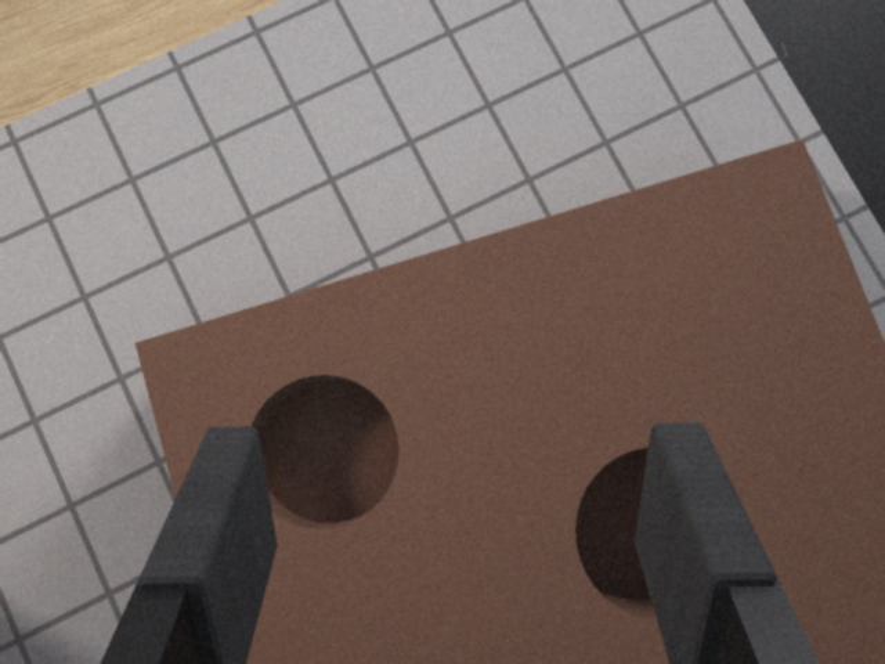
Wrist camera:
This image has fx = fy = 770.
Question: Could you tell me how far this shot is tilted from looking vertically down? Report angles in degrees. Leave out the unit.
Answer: 9

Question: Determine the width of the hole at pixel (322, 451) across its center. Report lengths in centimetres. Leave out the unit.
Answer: 4.2

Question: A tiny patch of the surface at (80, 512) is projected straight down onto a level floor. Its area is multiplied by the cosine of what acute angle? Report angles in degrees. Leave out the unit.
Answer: 0

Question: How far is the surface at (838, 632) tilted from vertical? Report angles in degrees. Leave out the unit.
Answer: 90

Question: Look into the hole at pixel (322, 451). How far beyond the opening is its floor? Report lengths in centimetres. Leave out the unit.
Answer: 1.7

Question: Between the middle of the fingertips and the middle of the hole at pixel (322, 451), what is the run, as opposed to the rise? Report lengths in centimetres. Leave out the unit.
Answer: 3.3

